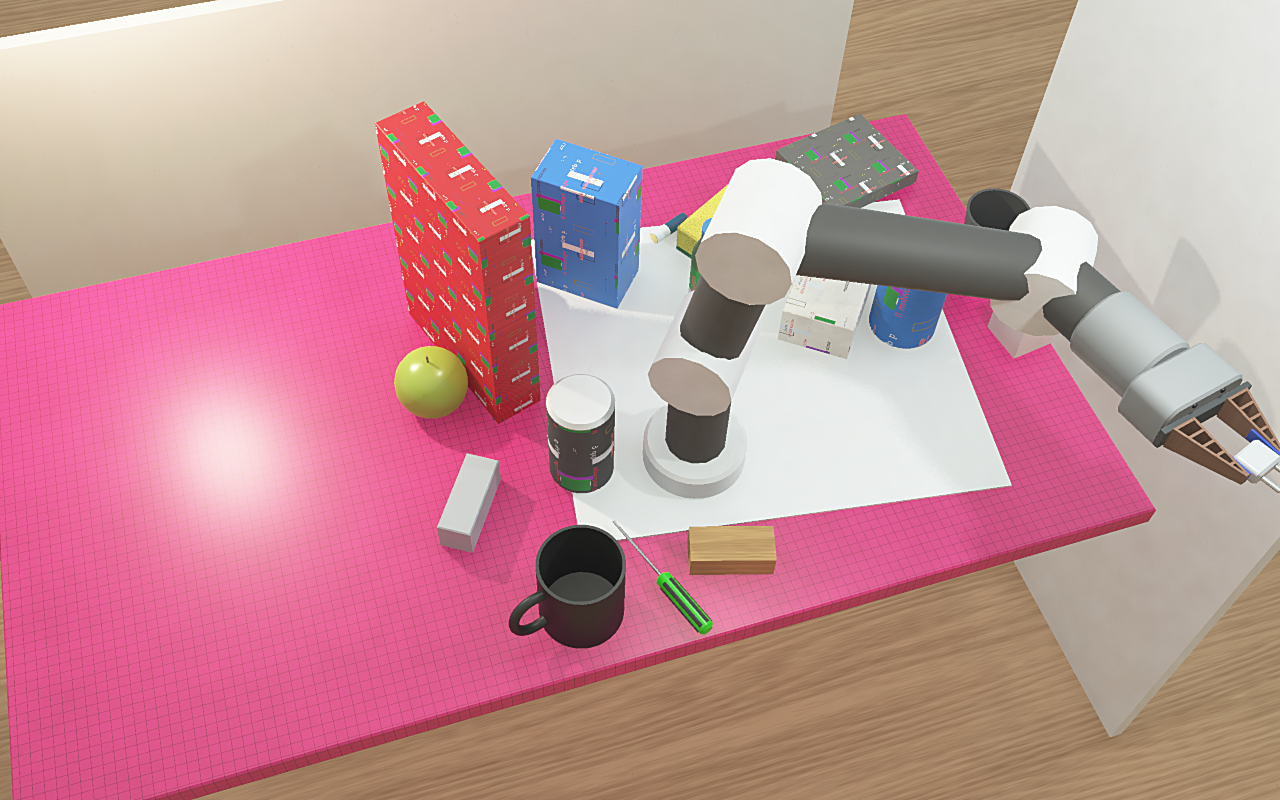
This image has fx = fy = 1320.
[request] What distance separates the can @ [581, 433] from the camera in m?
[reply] 1.25 m
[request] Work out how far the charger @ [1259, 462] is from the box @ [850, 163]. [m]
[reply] 0.67 m
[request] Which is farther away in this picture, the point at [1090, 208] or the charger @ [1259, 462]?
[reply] The point at [1090, 208]
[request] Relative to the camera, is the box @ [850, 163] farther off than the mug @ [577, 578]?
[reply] Yes
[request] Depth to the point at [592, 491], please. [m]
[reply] 1.34 m
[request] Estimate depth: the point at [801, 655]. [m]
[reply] 2.08 m
